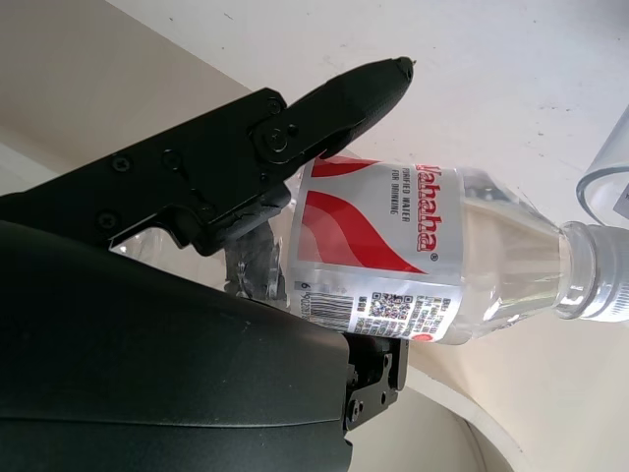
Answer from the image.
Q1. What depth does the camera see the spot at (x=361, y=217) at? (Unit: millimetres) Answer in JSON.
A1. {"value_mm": 97}

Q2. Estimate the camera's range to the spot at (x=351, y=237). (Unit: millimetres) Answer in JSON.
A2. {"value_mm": 96}

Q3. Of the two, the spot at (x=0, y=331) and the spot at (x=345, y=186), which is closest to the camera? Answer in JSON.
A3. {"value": "spot at (x=0, y=331)"}

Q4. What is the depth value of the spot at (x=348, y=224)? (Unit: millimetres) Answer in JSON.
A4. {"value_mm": 97}

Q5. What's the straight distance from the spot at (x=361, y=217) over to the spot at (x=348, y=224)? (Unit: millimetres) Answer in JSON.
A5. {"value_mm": 4}

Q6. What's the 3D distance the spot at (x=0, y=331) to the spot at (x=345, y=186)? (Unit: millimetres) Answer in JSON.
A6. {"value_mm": 74}

